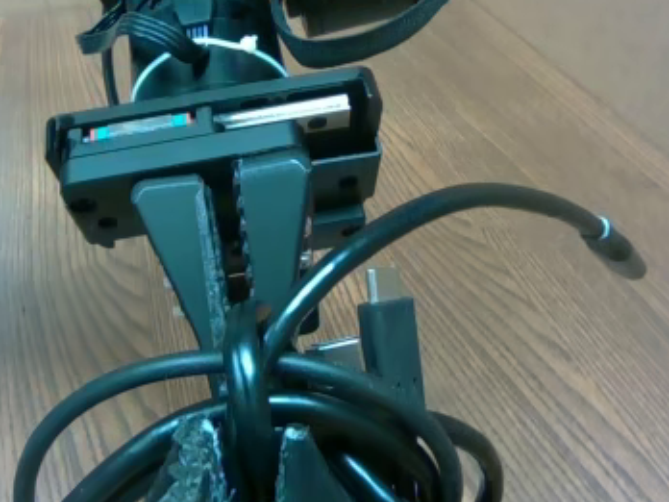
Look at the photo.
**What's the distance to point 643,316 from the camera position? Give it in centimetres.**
I'd say 50.4 cm.

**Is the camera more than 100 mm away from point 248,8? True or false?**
true

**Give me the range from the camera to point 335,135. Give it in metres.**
0.192 m from the camera.

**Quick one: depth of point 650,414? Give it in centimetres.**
The depth is 43.8 cm.

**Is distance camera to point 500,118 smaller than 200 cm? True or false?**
true

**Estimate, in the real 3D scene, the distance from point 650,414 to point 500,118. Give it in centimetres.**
Somewhere around 36.2 cm.

